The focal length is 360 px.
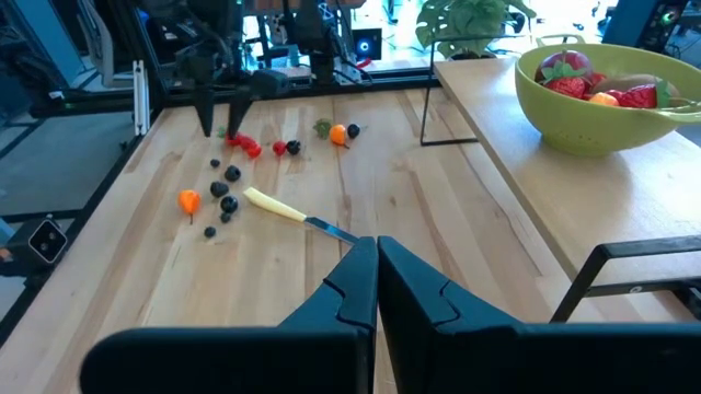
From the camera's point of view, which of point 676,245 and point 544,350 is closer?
point 544,350

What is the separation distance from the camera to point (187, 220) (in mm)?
500

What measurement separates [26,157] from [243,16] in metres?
2.180

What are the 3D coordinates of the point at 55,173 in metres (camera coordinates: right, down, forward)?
(-1.508, -0.115, 1.810)

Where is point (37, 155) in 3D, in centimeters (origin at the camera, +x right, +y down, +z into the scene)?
(-171.9, -22.0, 194.7)

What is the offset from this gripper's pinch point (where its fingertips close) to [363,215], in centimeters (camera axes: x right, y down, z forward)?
(1.0, 0.8, 38.7)

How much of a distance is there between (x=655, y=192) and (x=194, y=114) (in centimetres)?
75.4

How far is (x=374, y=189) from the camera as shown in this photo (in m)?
0.536

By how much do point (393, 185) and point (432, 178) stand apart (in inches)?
2.44

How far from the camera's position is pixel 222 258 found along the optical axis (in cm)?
44.6

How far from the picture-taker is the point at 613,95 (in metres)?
0.283

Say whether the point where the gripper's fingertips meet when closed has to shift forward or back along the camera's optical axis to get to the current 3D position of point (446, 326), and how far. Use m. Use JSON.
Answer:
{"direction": "back", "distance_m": 0.050}

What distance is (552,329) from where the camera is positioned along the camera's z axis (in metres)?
0.036

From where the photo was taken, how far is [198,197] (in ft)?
1.682

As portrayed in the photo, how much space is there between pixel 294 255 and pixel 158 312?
16.2cm

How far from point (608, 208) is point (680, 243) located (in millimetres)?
59

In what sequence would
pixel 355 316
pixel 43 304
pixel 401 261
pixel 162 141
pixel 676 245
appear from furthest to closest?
1. pixel 162 141
2. pixel 43 304
3. pixel 676 245
4. pixel 401 261
5. pixel 355 316

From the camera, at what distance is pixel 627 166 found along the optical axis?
1.061 ft

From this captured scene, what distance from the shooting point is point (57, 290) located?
0.417 meters

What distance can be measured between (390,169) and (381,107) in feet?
0.694

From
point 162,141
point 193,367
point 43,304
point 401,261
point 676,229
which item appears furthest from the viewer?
point 162,141

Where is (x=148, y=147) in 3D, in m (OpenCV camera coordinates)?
(-0.368, -0.090, 0.652)

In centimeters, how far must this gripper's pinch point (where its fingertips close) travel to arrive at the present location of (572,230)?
22.5

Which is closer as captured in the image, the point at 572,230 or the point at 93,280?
the point at 572,230

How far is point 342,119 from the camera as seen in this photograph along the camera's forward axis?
2.301 feet

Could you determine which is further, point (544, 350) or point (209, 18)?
point (209, 18)

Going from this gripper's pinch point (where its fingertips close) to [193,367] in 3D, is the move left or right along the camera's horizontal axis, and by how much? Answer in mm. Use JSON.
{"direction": "left", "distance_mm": 25}
